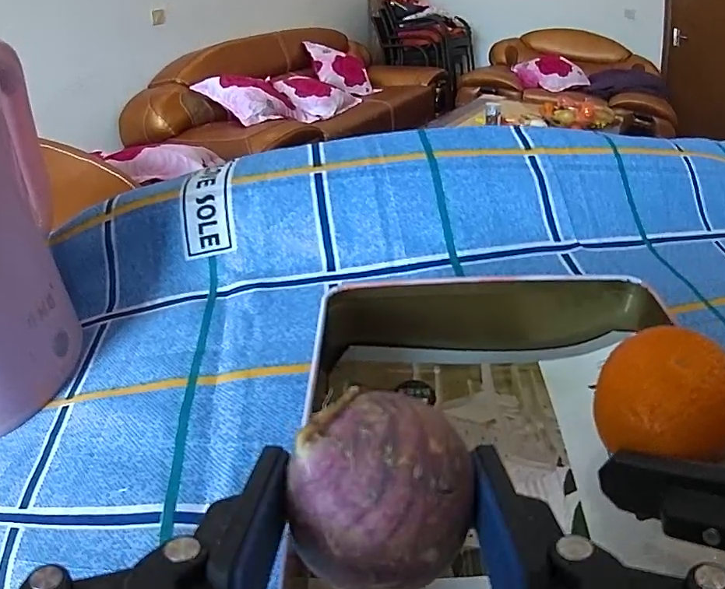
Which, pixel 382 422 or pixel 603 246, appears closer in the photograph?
pixel 382 422

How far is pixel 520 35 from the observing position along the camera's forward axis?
11.543 feet

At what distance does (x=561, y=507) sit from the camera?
15.3 centimetres

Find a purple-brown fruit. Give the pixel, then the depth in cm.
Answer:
[380, 495], 8.6 cm

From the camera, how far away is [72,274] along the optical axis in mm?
306

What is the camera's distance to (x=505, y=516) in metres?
0.08

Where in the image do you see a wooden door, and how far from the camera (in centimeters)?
[711,32], 272.7 centimeters

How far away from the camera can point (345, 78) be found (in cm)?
273.5

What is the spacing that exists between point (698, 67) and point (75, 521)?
14.955 feet

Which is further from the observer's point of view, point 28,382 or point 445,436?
point 28,382

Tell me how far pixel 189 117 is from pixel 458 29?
2549mm

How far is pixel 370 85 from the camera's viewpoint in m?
3.02

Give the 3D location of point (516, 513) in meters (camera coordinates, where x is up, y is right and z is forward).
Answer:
(-0.043, 0.030, 0.083)

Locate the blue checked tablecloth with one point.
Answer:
[469, 211]

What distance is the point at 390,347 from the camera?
22.7 centimetres

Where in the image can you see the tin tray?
(473,304)

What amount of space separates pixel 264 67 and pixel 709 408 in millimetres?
2830

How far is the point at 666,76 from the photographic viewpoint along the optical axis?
3.13 m

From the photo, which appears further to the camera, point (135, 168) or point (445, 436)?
point (135, 168)

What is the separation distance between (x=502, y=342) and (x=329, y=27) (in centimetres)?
384.4

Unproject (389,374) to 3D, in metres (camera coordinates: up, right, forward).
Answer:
(-0.037, 0.012, 0.217)
